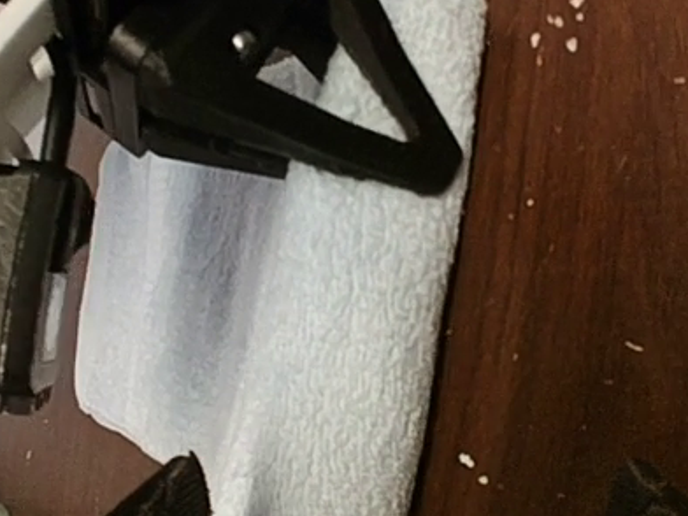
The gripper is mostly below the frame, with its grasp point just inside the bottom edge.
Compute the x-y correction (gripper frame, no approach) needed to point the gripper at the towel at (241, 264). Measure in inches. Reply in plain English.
You'd move 2.5 inches left and 1.1 inches down.
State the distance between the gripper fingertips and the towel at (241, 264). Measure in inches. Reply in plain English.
5.6 inches.
